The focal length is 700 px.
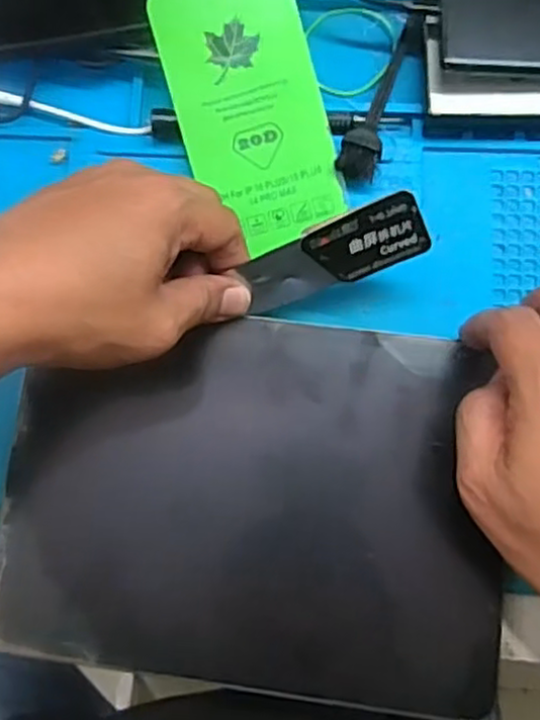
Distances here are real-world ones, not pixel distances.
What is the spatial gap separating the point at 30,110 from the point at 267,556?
0.883 ft

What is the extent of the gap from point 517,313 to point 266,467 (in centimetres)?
13.8

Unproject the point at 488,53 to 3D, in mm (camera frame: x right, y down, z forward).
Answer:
(111, -156, 356)

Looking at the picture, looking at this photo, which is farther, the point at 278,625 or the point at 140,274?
the point at 278,625

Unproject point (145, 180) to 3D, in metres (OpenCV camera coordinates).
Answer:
(-0.054, -0.077, 0.298)

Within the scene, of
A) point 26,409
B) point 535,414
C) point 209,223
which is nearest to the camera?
point 535,414

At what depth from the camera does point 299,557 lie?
13.57 inches

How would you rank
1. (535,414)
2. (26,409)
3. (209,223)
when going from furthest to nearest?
(26,409) → (209,223) → (535,414)

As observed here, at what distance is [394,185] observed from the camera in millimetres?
373

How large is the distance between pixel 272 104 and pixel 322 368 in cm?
14.0

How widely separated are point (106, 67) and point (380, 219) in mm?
181

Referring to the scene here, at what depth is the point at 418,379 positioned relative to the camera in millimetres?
354

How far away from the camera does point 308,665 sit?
1.103 feet

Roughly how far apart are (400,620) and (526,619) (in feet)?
0.202

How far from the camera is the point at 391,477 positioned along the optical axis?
0.347m

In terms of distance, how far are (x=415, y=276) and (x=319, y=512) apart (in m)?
0.131

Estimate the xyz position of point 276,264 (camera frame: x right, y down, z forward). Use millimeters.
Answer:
(3, -48, 352)

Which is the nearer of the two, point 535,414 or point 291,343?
point 535,414

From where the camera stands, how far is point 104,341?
28.5 centimetres

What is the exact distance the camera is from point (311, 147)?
0.365 m

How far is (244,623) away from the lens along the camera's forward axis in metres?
0.338

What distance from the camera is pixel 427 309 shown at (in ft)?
1.201
